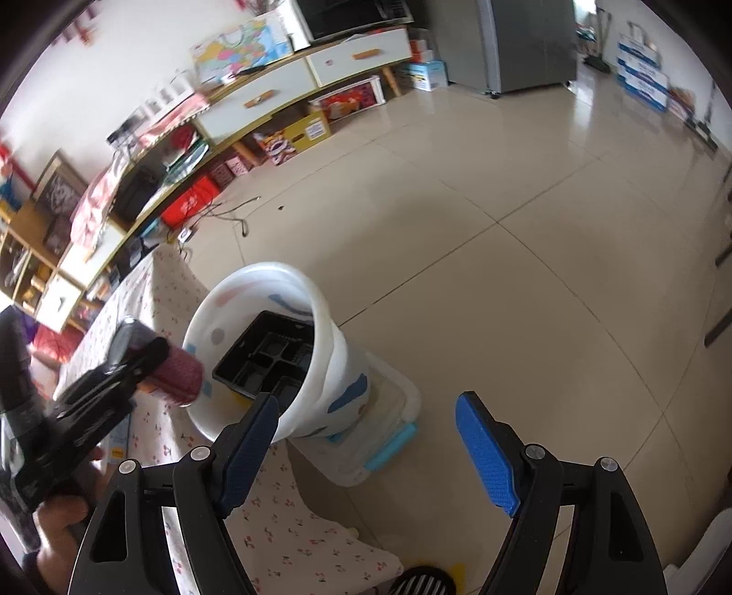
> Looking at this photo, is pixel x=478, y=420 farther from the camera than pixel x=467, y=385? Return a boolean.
false
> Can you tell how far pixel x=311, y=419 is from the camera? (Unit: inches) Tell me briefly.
9.8 inches.
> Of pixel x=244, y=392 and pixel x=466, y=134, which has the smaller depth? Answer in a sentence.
Pixel x=244, y=392 is closer to the camera.
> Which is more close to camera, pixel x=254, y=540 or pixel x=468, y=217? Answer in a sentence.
Pixel x=254, y=540 is closest.
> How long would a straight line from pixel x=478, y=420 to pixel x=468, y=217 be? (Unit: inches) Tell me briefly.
~25.5 inches
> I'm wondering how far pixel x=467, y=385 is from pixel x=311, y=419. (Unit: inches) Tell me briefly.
Close to 12.6 inches.
